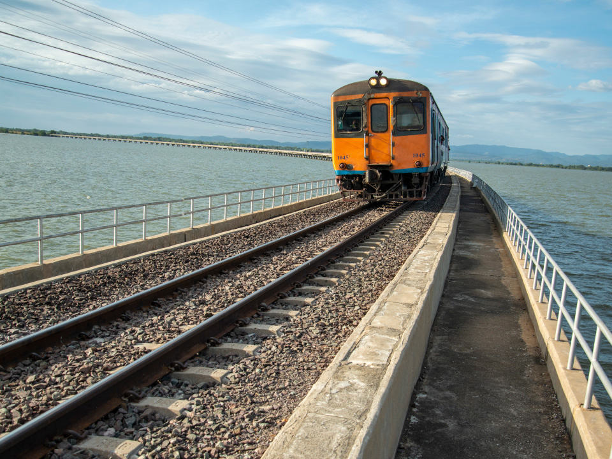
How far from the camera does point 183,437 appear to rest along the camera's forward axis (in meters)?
3.51

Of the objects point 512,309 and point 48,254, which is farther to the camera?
point 48,254

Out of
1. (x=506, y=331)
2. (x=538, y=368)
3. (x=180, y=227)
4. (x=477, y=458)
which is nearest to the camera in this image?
(x=477, y=458)

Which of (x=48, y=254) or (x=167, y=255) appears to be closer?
(x=167, y=255)

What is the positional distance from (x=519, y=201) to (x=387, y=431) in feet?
163

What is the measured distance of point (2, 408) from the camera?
384 centimetres

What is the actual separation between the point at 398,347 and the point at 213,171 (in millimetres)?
75225

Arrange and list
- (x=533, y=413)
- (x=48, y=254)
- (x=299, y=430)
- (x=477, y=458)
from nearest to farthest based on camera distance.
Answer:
(x=299, y=430) → (x=477, y=458) → (x=533, y=413) → (x=48, y=254)

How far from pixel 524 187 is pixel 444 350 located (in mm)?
75343

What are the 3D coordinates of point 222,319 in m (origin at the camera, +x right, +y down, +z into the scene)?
(-0.94, 1.00, 5.68)

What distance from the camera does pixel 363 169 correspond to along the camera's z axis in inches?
708

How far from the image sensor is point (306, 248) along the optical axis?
10876 millimetres

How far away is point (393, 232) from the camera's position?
1351 cm

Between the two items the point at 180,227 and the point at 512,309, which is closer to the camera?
the point at 512,309

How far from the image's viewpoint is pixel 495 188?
222ft

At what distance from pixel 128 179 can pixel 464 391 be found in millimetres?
56470

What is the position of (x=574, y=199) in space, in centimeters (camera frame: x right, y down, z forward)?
(2988, -337, 5596)

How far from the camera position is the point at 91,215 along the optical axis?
30.1 m

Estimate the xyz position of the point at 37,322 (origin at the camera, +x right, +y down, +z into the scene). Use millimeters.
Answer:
(-3213, 1117, 6116)

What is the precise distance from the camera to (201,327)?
5.27 m

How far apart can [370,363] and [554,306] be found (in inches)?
378

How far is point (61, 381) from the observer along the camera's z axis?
4.36 metres

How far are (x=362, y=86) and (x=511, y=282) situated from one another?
1030cm
